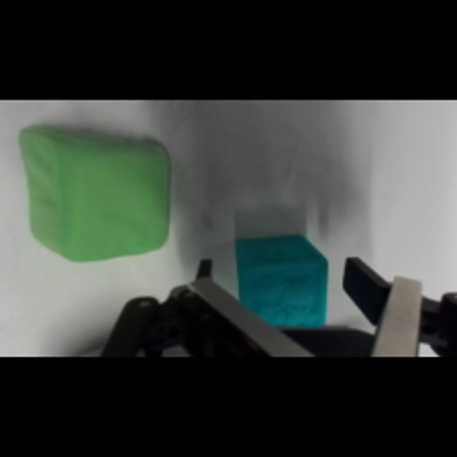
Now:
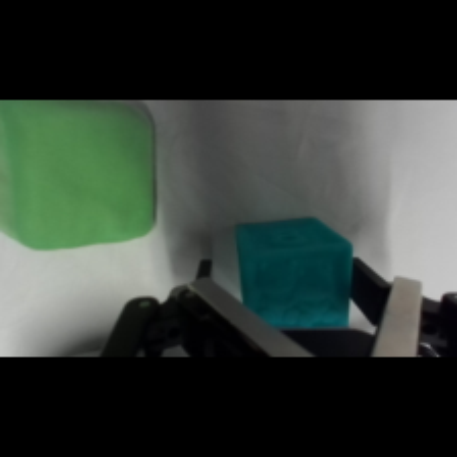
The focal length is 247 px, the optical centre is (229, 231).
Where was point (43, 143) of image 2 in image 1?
[86, 179]
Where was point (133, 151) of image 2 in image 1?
[153, 182]
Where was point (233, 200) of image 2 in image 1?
[233, 220]
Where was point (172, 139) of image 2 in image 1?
[183, 169]
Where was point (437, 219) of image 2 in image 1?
[406, 236]
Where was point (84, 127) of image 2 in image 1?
[117, 165]
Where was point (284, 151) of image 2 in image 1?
[276, 180]
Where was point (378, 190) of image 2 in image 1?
[355, 212]
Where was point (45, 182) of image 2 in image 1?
[86, 208]
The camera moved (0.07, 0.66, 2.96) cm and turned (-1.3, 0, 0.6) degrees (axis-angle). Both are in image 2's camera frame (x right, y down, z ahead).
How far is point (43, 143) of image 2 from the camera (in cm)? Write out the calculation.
Same point in image 1: (86, 179)
Lens distortion: small
With the camera's turn undone = (86, 179) rotated by (1.3, 0, -0.6) degrees = (85, 175)
Disparity in x = 85 − 43 = 42 px
Pixels from centre = 85 − 229 = -144 px
Depth = (focal length × move right − pixels from centre × move ahead) ÷ disparity = (247 × 0.07 − (-144) × 2.96) ÷ 42 = (17.29 − (-426.24)) ÷ 42 = 443.53 ÷ 42 = 10.6 cm
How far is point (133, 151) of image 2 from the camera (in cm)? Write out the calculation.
Same point in image 1: (153, 182)
Lens distortion: small
With the camera's turn undone = (153, 182) rotated by (1.3, 0, -0.6) degrees = (152, 177)
Disparity in y = 177 − 151 = 26 px
Pixels from centre = 177 − 231 = -54 px
Depth = (focal length × move down − pixels from centre × move ahead) ÷ disparity = (247 × 0.66 − (-54) × 2.96) ÷ 26 = (163.02 − (-159.84)) ÷ 26 = 322.86 ÷ 26 = 12.4 cm
